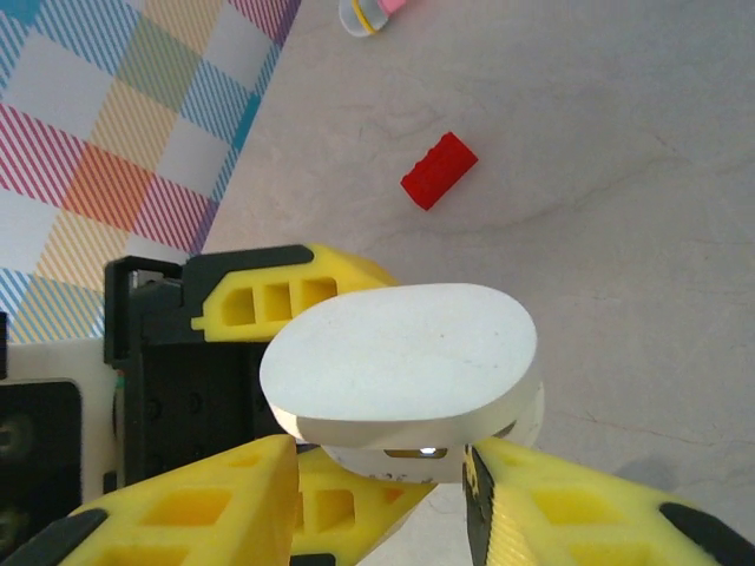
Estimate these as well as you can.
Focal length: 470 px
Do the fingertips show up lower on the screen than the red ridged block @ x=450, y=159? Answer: yes
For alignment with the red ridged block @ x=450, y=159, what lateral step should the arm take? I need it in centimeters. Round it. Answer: right: 6
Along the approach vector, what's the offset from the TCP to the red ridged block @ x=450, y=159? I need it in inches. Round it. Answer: 13
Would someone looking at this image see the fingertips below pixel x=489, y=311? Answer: yes
